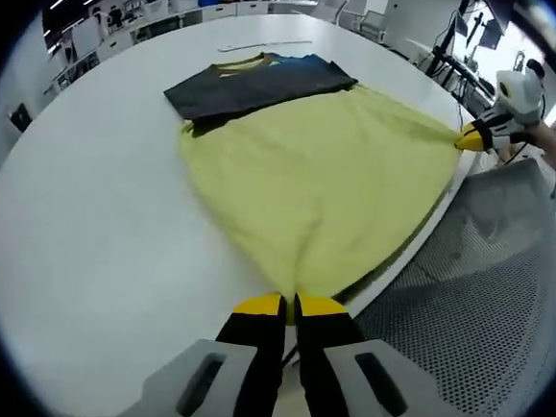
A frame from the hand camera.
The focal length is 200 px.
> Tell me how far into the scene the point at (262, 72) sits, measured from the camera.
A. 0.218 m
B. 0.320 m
B
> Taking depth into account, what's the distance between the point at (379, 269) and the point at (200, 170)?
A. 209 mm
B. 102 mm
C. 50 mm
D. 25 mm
A
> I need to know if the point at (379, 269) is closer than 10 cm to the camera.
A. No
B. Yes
A
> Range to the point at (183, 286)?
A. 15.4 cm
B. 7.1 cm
A
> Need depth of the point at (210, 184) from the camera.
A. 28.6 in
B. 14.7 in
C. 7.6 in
C
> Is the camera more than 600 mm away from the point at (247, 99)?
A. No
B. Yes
A
